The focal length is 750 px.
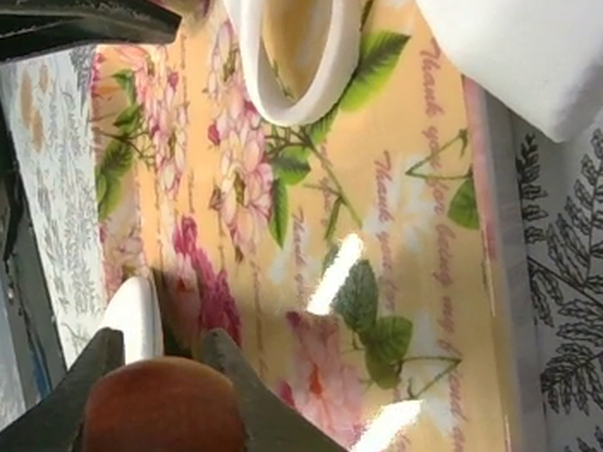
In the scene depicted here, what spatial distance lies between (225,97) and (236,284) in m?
0.06

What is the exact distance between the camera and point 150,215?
0.962 ft

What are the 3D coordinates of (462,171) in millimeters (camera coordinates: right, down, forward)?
(30, -11, 152)

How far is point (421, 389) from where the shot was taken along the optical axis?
0.16 m

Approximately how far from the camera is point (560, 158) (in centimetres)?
13.8

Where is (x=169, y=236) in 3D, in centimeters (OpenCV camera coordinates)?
(-5.0, 0.4, 27.6)

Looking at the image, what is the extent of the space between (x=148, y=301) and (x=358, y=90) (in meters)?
0.13

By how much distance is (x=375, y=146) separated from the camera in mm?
174

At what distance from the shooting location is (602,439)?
0.13 metres

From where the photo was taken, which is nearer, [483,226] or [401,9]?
[483,226]

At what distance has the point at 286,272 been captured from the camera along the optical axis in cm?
20.5

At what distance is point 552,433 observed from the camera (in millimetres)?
142

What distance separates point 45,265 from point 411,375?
1.181 feet

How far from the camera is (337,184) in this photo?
0.18m

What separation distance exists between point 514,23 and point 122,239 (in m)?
0.22

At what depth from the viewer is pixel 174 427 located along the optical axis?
9.0 centimetres

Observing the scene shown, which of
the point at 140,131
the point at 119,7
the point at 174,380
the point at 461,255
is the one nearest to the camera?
the point at 174,380

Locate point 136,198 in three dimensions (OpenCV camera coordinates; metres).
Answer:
(-0.070, -0.012, 0.307)

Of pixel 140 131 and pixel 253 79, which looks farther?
pixel 140 131

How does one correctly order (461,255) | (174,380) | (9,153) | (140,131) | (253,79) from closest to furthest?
(174,380), (461,255), (253,79), (140,131), (9,153)

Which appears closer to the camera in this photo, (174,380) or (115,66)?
(174,380)

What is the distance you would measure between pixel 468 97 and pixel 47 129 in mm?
361
